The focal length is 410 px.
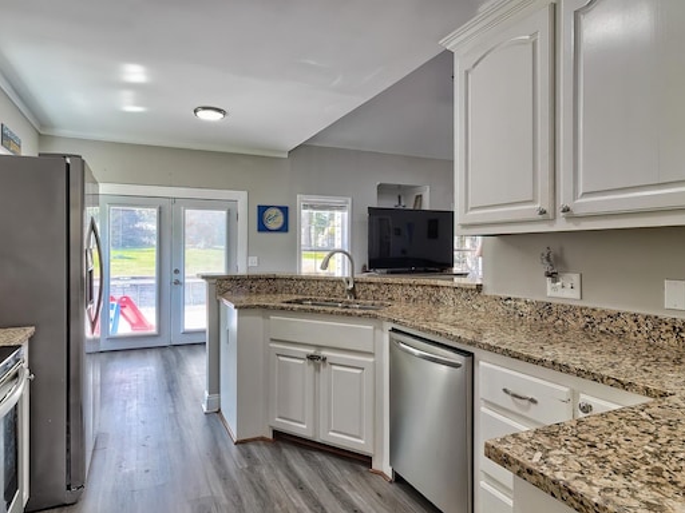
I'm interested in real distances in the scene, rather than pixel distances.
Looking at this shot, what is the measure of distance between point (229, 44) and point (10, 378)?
2195 millimetres

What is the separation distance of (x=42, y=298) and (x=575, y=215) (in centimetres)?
231

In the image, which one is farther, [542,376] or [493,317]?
[493,317]

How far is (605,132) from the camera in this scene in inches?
58.5

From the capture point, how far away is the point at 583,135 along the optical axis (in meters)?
1.55

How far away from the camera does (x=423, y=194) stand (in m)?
6.70

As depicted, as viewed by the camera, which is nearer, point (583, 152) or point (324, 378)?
point (583, 152)

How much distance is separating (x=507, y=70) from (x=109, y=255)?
4584 mm

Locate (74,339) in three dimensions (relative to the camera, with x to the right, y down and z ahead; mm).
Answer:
(-1284, 399, 1880)

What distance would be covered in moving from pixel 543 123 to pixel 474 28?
0.66 m

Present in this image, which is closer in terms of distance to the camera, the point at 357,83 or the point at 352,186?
the point at 357,83

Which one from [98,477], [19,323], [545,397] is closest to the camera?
[545,397]

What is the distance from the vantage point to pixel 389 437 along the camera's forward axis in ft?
6.97

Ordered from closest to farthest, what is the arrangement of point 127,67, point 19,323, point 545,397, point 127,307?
point 545,397 → point 19,323 → point 127,67 → point 127,307

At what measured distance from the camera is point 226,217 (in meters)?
5.29

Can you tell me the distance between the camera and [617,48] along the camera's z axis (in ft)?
4.76

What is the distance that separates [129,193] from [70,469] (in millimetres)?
3567

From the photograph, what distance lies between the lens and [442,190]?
673 cm

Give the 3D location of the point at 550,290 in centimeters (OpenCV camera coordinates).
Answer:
(96, 16, 196)

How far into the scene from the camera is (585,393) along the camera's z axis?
1.26 meters

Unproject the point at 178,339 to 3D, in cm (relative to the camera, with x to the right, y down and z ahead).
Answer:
(-209, 106, 507)

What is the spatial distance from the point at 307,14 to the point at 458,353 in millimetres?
1951

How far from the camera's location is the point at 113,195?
15.3ft
